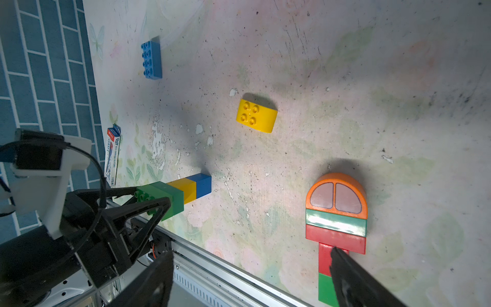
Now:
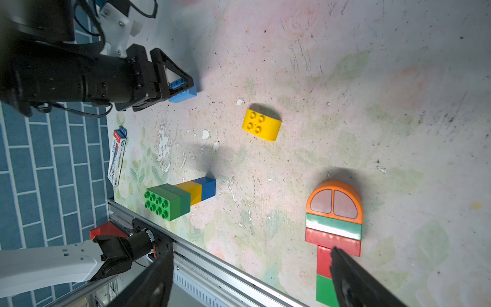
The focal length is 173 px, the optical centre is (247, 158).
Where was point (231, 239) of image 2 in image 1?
[229, 237]
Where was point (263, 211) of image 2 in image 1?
[261, 208]
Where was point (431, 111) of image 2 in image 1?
[443, 91]
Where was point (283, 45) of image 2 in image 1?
[277, 27]
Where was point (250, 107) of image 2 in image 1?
[244, 97]
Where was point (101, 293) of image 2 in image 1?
[105, 292]
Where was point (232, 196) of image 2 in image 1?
[228, 193]
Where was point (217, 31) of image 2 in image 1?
[207, 16]
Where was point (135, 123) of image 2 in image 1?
[128, 120]
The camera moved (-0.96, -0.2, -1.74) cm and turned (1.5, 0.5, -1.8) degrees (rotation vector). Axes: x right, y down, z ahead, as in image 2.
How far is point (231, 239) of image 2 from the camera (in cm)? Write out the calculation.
Same point in image 1: (229, 237)
Lens distortion: small, but non-square pixels can throw off triangulation
Estimated depth ≈ 34.7 cm
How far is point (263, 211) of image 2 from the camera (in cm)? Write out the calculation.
Same point in image 1: (261, 208)
Lens distortion: small
Corrected for the turn = (261, 208) rotated by (-1.5, -0.5, 1.8) degrees = (258, 213)
Shift in x = 258 - 263 = -5 px, too small to triangulate
Estimated depth ≈ 30.0 cm
